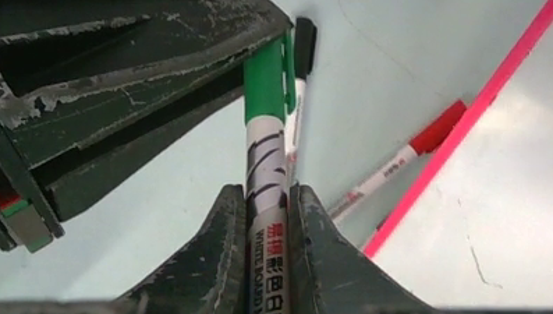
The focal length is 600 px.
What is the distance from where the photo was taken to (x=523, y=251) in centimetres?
25.5

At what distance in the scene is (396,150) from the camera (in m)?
0.363

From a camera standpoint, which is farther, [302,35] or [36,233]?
[302,35]

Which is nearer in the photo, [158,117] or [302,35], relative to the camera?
[158,117]

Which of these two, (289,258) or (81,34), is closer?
(289,258)

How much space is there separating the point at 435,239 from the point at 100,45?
0.178 m

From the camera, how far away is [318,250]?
0.098 meters

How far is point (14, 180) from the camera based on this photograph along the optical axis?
0.454 ft

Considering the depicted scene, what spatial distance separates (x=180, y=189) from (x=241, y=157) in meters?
0.043

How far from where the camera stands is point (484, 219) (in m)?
0.257

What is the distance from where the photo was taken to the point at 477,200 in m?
0.255

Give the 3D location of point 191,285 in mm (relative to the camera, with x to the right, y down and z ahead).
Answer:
(-12, 18, 84)

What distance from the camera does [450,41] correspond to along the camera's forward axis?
1.219 feet

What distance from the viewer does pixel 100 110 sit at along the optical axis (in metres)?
0.143

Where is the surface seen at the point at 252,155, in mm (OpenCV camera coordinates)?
(-6, 0, 142)

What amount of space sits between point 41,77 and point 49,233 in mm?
43

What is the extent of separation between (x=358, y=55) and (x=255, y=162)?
0.825 ft

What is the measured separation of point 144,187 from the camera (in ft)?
1.230

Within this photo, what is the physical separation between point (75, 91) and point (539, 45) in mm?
162

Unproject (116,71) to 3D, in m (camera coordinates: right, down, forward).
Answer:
(-0.038, -0.020, 0.143)

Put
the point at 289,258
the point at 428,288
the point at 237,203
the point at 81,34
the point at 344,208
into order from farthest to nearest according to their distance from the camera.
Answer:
1. the point at 344,208
2. the point at 428,288
3. the point at 81,34
4. the point at 237,203
5. the point at 289,258

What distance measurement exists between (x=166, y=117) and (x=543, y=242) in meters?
0.170

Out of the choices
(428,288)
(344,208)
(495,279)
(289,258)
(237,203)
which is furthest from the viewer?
(344,208)
